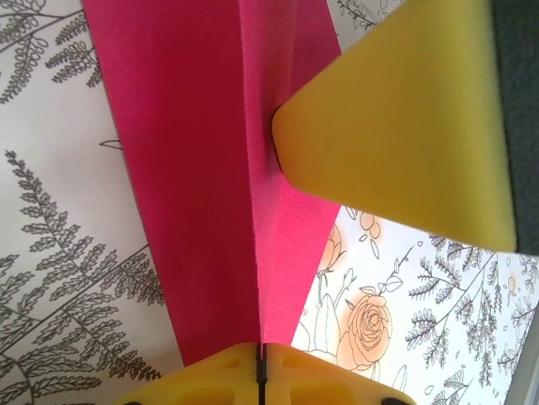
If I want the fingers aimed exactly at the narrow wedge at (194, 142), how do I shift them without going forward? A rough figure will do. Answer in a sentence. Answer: Jog 2 cm to the left and 5 cm up.
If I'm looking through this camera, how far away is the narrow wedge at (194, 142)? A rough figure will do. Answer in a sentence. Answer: The narrow wedge at (194, 142) sits about 9 cm away.
